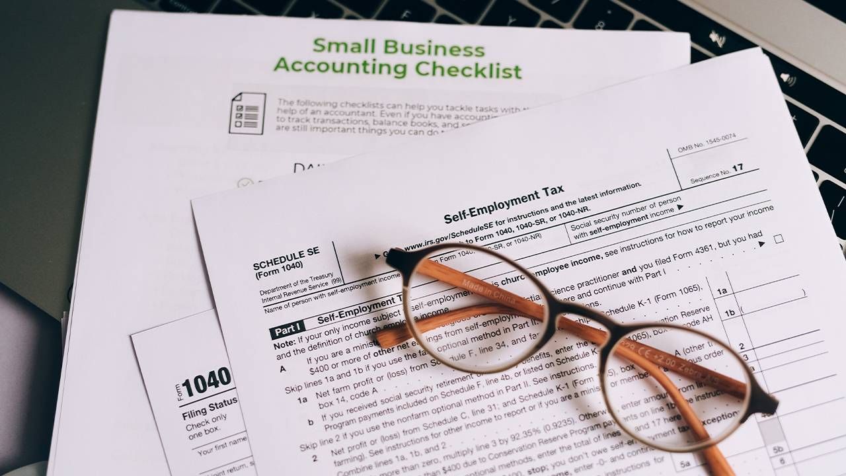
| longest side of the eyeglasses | 141 mm |
